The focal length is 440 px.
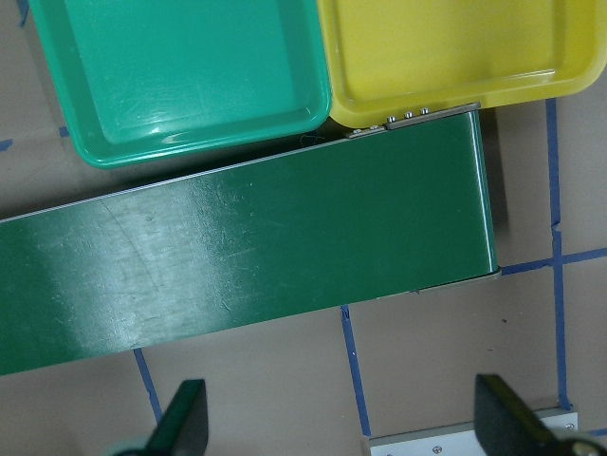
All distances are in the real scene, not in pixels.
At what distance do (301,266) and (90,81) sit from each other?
273 millimetres

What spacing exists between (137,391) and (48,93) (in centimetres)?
34.5

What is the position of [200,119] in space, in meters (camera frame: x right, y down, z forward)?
(-0.104, -0.108, 0.437)

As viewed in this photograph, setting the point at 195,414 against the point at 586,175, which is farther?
the point at 586,175

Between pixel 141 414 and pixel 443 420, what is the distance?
1.204 feet

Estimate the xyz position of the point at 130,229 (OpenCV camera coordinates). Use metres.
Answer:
(-0.159, 0.001, 0.401)

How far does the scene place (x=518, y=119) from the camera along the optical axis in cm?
43.9

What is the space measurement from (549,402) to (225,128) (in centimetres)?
49.3

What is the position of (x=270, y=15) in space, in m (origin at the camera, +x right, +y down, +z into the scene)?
(-0.032, -0.197, 0.410)

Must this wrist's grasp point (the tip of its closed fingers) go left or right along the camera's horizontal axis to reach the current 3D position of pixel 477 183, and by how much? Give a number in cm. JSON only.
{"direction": "right", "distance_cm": 14.0}

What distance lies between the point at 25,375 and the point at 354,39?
530 millimetres

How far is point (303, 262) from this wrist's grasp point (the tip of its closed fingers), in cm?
24.9

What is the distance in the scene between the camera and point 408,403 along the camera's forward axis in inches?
20.84

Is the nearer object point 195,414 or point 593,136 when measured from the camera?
point 195,414

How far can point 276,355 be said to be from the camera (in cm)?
51.3

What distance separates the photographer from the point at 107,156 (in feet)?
1.42

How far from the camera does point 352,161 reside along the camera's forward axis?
1.259 feet

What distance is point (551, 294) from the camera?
49.0 cm

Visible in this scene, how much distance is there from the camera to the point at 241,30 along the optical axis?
0.41 m

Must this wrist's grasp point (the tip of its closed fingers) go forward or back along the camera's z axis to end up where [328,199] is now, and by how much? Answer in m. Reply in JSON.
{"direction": "forward", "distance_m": 0.232}

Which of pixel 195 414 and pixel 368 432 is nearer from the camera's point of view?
pixel 195 414

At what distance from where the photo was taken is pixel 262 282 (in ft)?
1.35

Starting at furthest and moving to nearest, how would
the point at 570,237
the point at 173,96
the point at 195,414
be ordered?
the point at 570,237 → the point at 173,96 → the point at 195,414

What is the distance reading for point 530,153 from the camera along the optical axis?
448mm

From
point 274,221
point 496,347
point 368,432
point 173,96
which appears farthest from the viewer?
point 368,432

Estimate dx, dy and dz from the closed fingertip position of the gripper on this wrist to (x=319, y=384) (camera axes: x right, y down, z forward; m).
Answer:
(0.004, 0.127, 0.363)

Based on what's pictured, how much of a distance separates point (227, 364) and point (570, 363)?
40.2 cm
